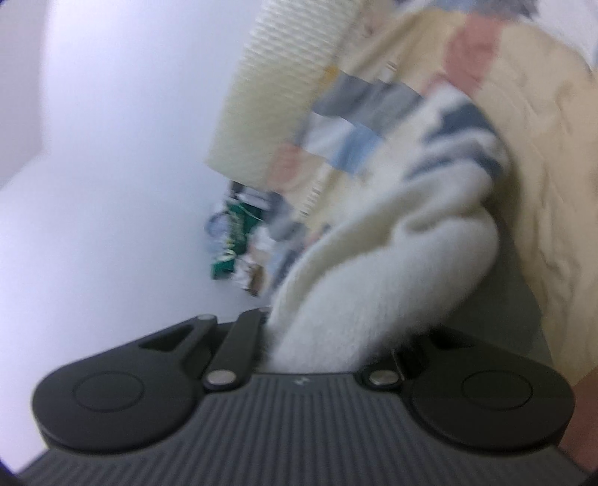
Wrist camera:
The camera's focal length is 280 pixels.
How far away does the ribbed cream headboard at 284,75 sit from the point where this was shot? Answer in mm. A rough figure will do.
1070 millimetres

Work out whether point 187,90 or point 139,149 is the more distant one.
Point 139,149

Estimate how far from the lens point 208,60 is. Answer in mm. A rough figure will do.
1105 millimetres

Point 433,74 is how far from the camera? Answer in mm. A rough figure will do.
459 millimetres

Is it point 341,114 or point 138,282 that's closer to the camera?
Point 341,114

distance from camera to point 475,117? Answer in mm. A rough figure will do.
287 millimetres

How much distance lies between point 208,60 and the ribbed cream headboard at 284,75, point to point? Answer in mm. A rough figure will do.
410 millimetres

